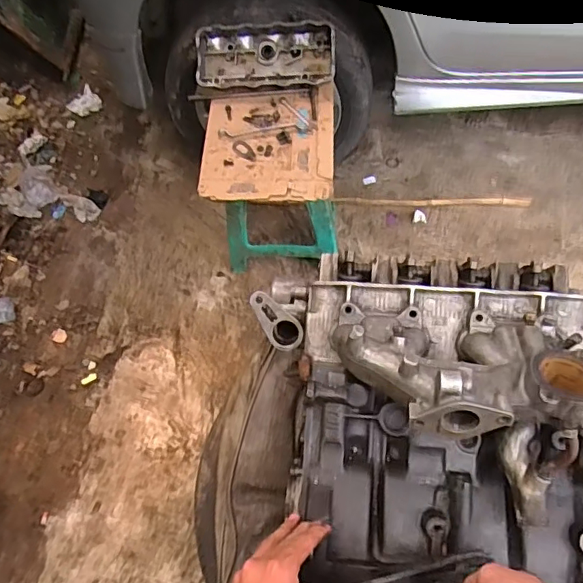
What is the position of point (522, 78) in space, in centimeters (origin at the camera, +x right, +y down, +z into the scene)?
(58.3, -53.8, 133.8)

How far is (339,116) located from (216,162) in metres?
0.440

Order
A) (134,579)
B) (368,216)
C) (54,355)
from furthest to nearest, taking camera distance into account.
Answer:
(368,216) → (54,355) → (134,579)

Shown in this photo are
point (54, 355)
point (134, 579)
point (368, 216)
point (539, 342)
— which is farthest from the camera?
point (368, 216)

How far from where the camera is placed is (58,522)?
4.046 feet

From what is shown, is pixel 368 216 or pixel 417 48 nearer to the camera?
pixel 417 48

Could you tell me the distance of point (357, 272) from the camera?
0.642 metres

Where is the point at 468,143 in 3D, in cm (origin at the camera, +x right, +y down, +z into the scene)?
(58.0, -48.4, 173.0)

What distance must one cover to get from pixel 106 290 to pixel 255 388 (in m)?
0.841

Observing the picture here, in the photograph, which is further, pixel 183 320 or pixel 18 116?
pixel 18 116

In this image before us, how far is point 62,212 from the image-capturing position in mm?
1611

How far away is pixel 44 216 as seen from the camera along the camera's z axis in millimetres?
1594

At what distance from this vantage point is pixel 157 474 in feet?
4.243

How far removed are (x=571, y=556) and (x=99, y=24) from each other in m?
1.380

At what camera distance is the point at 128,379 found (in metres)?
1.408

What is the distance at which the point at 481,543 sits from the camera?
0.543 m

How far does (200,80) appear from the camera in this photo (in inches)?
49.13

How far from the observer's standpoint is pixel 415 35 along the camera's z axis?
124.2 centimetres

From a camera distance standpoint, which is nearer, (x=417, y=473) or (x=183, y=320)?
(x=417, y=473)

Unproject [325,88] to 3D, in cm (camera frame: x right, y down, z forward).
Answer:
(7.9, -46.7, 122.1)

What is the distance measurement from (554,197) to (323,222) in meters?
0.757

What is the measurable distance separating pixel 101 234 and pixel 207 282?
0.359 meters

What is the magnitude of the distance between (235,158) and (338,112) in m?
0.397
